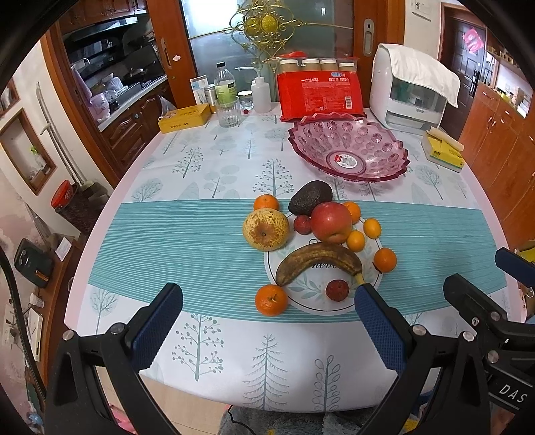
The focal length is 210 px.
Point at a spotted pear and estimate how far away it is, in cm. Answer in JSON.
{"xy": [266, 228], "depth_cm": 29.9}
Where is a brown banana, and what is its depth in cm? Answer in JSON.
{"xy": [317, 252], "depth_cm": 29.3}
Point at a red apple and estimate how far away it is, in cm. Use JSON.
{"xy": [331, 221], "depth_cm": 29.3}
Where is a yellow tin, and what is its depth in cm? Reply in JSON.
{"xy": [186, 118], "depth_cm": 59.9}
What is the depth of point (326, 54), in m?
0.528
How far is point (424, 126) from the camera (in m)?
0.495
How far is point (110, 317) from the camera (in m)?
0.277
